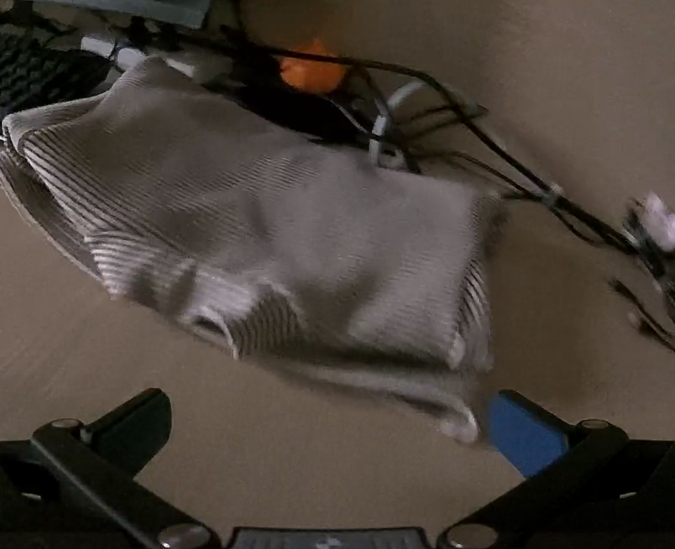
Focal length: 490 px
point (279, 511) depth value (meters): 0.166
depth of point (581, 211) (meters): 0.381
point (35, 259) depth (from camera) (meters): 0.229
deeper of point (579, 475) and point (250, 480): point (250, 480)
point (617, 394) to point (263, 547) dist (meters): 0.271
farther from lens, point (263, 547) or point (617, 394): point (617, 394)
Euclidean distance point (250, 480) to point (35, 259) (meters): 0.166
